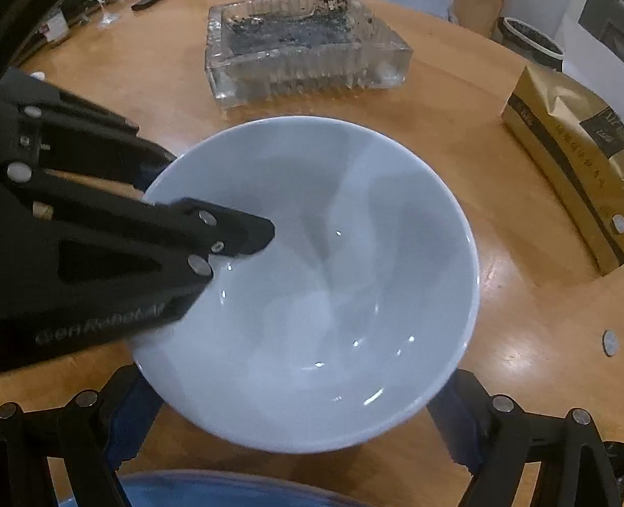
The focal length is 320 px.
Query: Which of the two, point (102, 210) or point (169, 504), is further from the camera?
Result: point (169, 504)
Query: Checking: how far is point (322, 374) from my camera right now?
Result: 12.0cm
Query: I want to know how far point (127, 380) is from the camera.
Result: 7.6cm
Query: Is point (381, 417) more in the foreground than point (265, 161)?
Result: yes
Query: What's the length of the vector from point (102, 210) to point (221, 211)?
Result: 4.9cm
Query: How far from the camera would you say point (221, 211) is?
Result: 10.8cm
